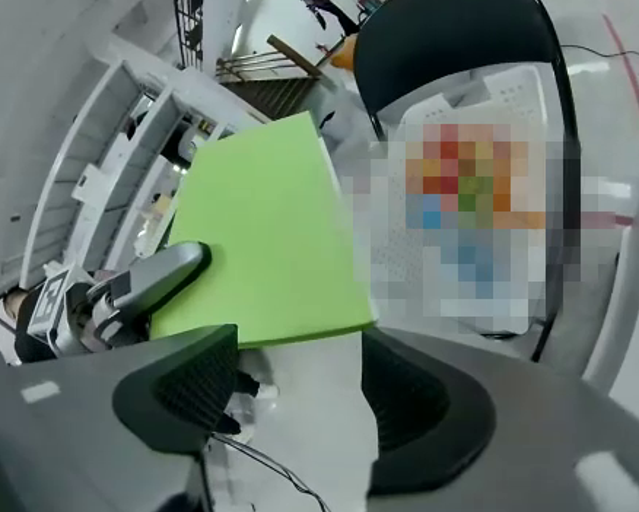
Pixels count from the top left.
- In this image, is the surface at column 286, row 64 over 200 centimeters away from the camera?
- yes
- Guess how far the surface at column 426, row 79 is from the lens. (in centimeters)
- 33.6 centimeters
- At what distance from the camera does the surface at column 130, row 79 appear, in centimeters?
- 94.4 centimeters
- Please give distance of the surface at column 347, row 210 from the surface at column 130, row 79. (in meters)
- 2.007 meters
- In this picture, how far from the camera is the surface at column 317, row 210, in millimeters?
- 160 millimeters
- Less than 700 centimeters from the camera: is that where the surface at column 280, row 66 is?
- yes
